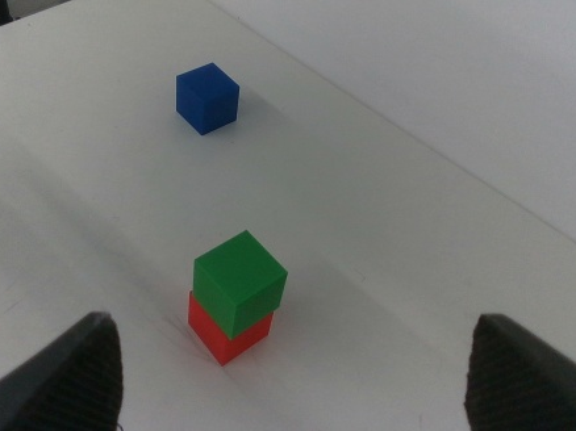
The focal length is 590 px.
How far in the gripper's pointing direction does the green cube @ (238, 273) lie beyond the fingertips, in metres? 0.280
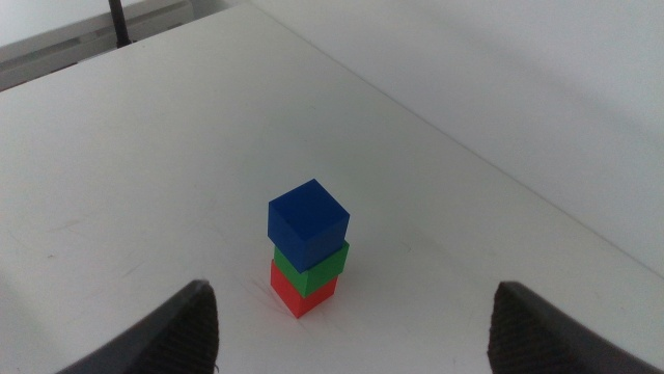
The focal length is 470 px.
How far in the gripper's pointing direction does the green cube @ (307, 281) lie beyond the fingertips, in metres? 0.267
